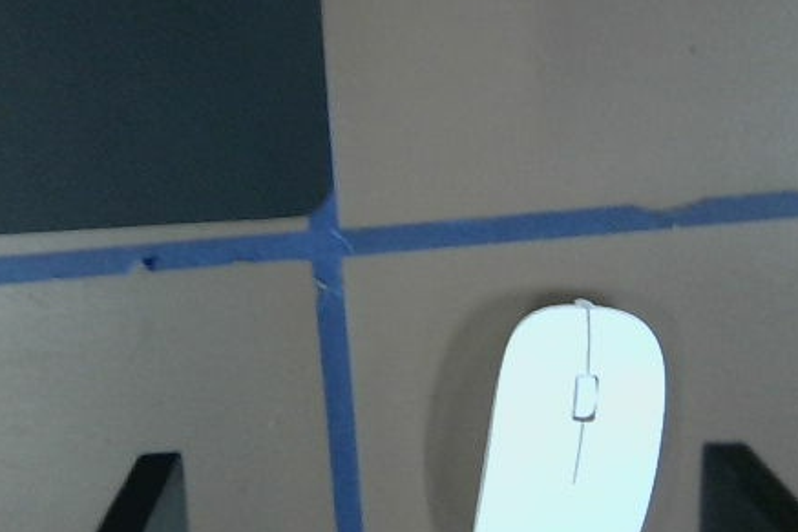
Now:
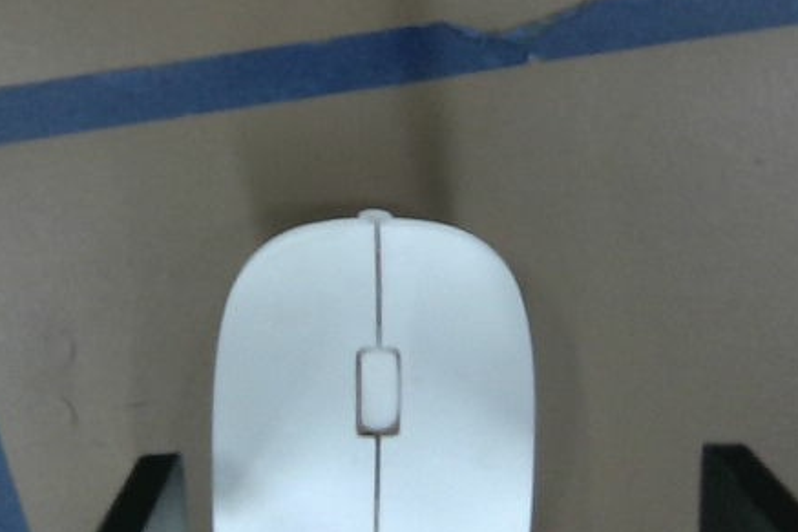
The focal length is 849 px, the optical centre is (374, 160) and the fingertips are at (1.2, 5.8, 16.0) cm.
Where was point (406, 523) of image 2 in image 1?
[591, 468]
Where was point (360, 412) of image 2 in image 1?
[575, 407]
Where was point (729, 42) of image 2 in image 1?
[779, 223]
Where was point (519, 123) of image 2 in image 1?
[663, 258]
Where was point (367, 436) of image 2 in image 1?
[577, 420]
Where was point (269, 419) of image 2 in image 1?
[525, 407]
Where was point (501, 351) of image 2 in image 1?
[649, 380]
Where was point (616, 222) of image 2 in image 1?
[710, 314]
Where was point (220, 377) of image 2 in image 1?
[500, 384]
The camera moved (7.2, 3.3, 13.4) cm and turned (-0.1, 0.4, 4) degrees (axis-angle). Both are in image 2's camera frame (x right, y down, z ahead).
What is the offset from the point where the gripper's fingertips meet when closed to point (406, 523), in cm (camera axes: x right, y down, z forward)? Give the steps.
Match in image 1: (591, 468)
Lens distortion: small
Corrected for the turn = (591, 468) rotated by (0.1, -0.4, -4) degrees = (605, 450)
Disparity in x = 605 − 406 = 199 px
Pixels from centre = 605 − 374 = 231 px
Depth = (focal length × move right − pixels from centre × move ahead) / disparity = (849 × 7.2 − 231 × 13.4) / 199 = (6112.8 − 3095.4) / 199 = 3017.4 / 199 = 15.2 cm
Right of the camera = (x − centre x) × depth / focal length = (406 − 374) × 15.2 / 849 = 0.6 cm
Down from the camera = (y − centre y) × depth / focal length = (523 − 160) × 15.2 / 849 = 6.5 cm
Offset = (right, down, depth) − fingertips = (0.6, 6.5, 15.2) − (1.2, 5.8, 16.0) = (-0.6, 0.7, -0.8) cm
Between the fingers? yes
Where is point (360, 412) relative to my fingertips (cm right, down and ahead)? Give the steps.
Match in image 1: (575, 407)
Lens distortion: small
Corrected for the turn = (575, 407) rotated by (0.1, -0.4, -4) degrees = (585, 391)
Disparity in x = 585 − 360 = 225 px
Pixels from centre = 585 − 374 = 211 px
Depth = (focal length × move right − pixels from centre × move ahead) / disparity = (849 × 7.2 − 211 × 13.4) / 225 = (6112.8 − 2827.4) / 225 = 3285.4 / 225 = 14.6 cm
Right of the camera = (x − centre x) × depth / focal length = (360 − 374) × 14.6 / 849 = -0.2 cm
Down from the camera = (y − centre y) × depth / focal length = (412 − 160) × 14.6 / 849 = 4.3 cm
Offset = (right, down, depth) − fingertips = (-0.2, 4.3, 14.6) − (1.2, 5.8, 16.0) = (-1.4, -1.5, -1.4) cm
Between the fingers? maybe
